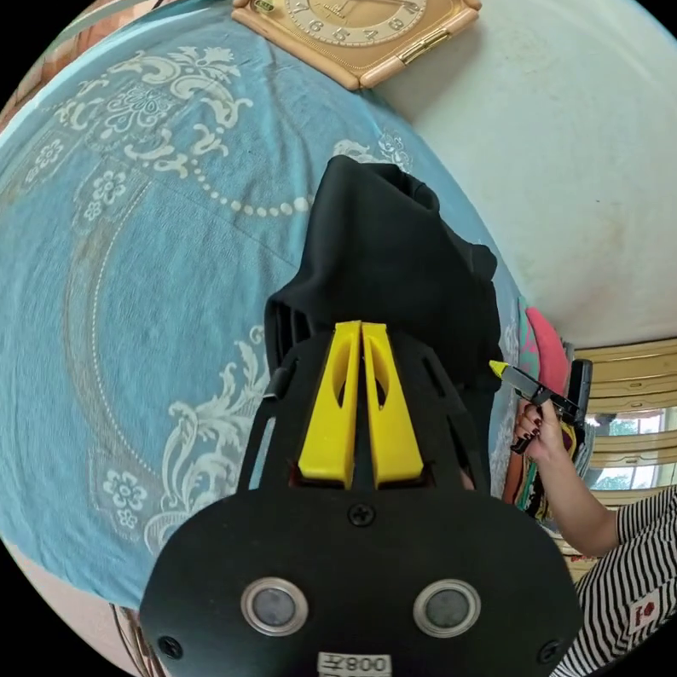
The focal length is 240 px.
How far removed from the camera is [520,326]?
2.651 feet

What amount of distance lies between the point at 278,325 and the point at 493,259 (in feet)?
1.621

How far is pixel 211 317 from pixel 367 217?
8.07 inches

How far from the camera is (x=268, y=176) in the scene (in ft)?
0.768

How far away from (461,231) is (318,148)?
42.3 centimetres

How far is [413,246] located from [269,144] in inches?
9.08

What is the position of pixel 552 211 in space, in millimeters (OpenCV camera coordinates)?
(694, -418, 512)

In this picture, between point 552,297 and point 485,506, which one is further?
point 552,297

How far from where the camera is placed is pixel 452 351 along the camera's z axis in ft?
1.185

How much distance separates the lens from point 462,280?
34.7 cm

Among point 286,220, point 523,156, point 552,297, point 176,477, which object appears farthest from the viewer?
point 552,297

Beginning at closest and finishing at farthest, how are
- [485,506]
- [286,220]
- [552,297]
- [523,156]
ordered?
[485,506]
[286,220]
[523,156]
[552,297]

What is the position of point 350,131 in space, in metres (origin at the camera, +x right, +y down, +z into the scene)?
(0.012, -0.356, 0.318)

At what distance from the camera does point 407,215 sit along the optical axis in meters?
0.275

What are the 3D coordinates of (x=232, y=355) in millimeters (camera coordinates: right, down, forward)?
(-97, 15, 208)

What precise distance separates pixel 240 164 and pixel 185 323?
0.184 metres

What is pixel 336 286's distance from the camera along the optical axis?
23.1 centimetres

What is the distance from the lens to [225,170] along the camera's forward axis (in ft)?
0.668

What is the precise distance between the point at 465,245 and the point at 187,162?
48.4cm

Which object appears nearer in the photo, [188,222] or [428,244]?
[188,222]

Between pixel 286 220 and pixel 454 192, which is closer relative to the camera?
pixel 286 220

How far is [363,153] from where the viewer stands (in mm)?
331

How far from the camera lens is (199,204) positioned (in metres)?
0.189
